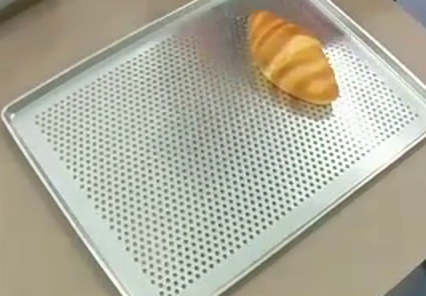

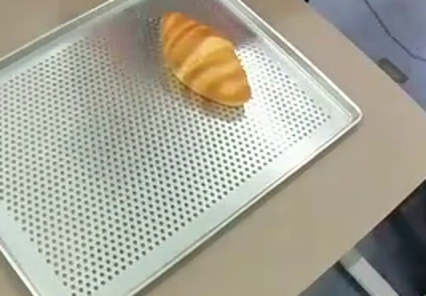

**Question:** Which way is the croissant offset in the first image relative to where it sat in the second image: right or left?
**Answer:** Right.

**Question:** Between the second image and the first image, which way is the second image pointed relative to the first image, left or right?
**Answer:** Right.

